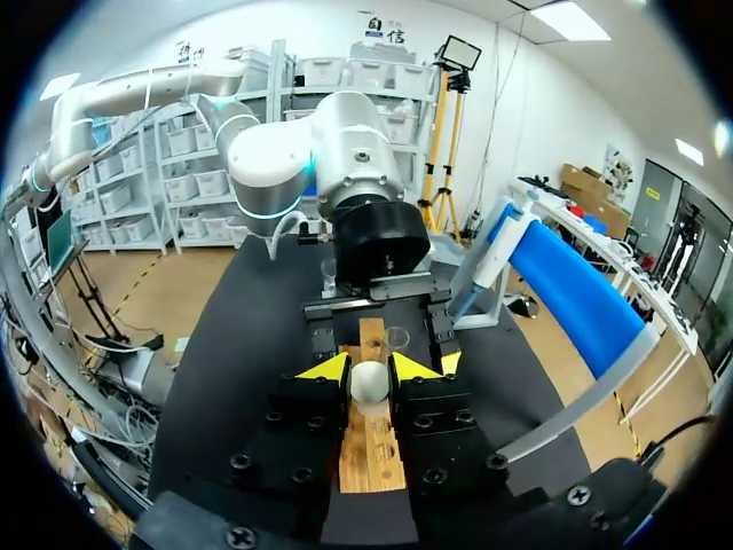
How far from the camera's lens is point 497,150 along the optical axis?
215.8cm

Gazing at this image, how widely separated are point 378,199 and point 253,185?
0.146 metres

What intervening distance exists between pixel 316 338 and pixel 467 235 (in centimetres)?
261.6

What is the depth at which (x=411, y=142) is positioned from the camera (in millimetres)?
2017

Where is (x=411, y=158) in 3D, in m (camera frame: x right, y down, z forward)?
(0.383, -1.040, 2.125)

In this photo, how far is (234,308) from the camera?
451mm

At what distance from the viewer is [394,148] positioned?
1595 mm

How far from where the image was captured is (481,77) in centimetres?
168.4

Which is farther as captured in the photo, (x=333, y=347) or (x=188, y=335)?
(x=188, y=335)

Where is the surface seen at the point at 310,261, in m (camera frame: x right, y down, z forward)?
(-0.158, -0.015, 0.617)

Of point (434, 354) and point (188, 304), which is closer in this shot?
point (434, 354)

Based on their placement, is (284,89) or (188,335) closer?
(188,335)

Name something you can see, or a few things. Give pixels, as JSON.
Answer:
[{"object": "pipette", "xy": [491, 245]}, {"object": "small white stopper", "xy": [369, 382]}]

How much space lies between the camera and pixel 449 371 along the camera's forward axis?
192mm

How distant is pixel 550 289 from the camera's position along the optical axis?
214mm

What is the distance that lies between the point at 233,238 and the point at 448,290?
79.35 inches

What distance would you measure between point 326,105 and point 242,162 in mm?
133

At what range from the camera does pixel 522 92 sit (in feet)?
5.731
